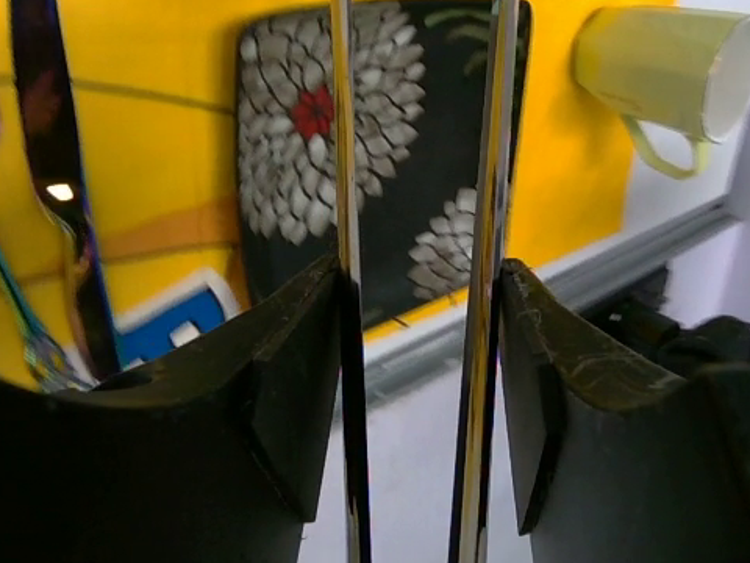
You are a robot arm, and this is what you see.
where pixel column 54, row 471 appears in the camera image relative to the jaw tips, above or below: Below.
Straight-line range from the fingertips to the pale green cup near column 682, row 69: 29.4 centimeters.
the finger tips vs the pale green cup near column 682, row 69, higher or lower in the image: Lower.
